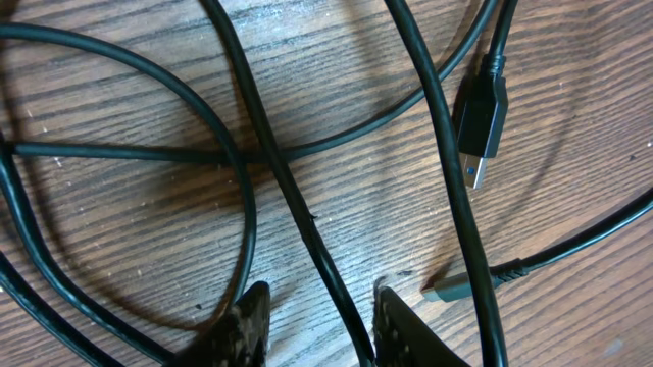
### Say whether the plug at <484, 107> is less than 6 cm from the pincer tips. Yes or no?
no

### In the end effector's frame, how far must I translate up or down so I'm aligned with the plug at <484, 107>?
4.4 cm up

